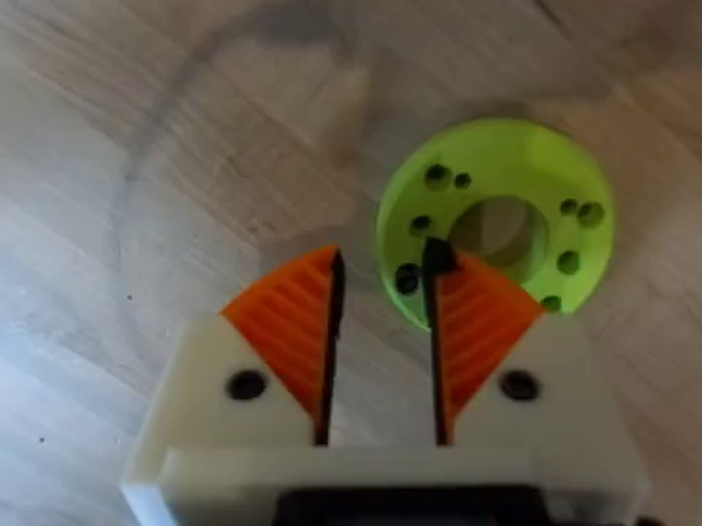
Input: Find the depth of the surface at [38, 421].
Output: 25.4 cm
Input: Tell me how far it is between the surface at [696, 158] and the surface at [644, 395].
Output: 10.8 cm
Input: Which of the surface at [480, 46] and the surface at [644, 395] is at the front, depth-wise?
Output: the surface at [480, 46]
